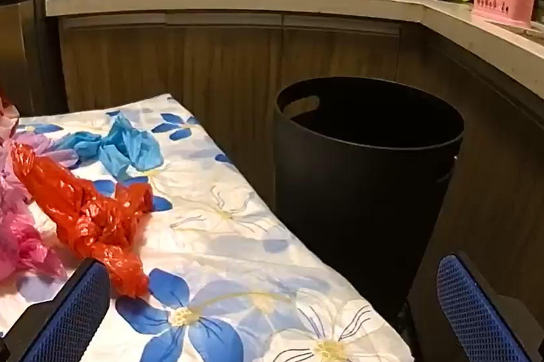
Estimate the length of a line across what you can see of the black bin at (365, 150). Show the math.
Physical size ≈ 19.6 cm
Edge pixels: (274, 160), (436, 217)
Size in the image = √((436 − 274)² + (217 − 160)²) = 172 px
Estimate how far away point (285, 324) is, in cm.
26.6
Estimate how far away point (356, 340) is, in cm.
25.3
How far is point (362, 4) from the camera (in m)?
0.898
